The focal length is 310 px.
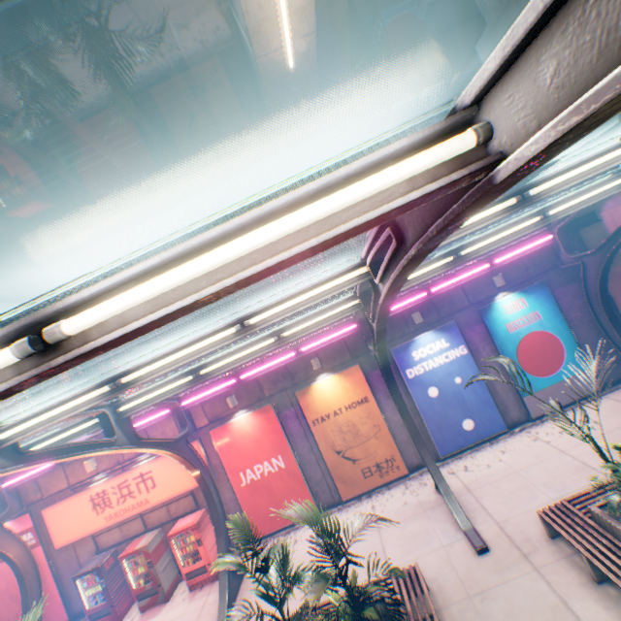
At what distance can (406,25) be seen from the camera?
11.5 m

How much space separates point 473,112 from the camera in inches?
53.9

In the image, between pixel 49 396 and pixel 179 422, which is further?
pixel 49 396

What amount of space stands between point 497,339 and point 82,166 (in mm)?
16565

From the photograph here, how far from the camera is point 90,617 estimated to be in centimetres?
1084

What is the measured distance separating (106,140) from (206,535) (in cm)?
1444

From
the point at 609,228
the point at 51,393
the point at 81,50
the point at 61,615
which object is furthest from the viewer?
the point at 51,393

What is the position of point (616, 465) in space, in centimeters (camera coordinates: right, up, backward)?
(585, -296, -593)

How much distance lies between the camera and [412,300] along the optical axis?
10.7 metres

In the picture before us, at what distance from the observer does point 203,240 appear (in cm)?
141

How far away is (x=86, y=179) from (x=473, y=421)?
17086 mm

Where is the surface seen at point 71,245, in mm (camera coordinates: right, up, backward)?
(-10092, 2723, -13102)

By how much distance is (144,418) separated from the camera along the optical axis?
11117 mm

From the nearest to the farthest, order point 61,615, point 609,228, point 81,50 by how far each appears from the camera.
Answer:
point 81,50 < point 609,228 < point 61,615

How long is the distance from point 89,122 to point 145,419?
10.1 meters

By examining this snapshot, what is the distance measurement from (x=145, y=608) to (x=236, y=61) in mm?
17488

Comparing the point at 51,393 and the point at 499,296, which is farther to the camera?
the point at 51,393

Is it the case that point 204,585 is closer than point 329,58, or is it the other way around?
point 329,58

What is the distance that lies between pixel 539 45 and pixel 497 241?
25.7 ft

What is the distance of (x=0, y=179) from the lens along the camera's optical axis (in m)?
10.5

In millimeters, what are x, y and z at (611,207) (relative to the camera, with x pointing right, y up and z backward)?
(9620, 3300, -9914)

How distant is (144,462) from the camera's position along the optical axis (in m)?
11.8

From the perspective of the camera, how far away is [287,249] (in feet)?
4.83
